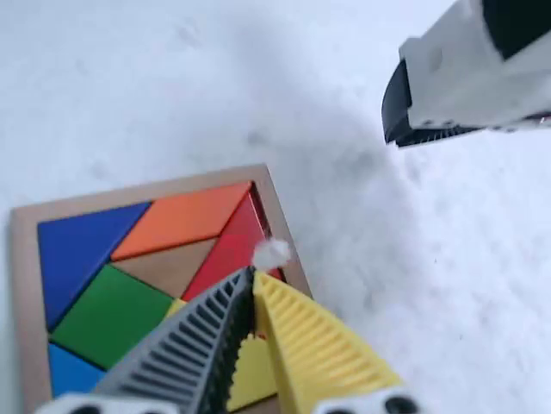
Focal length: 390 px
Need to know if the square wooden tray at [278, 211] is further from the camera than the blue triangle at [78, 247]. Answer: Yes.
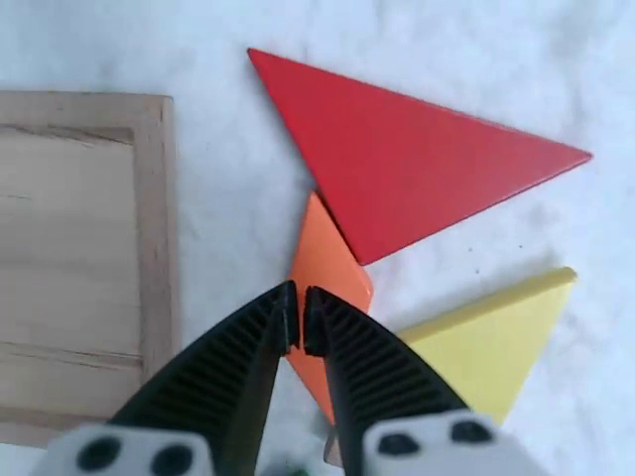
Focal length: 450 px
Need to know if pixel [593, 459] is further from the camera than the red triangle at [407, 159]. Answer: Yes.
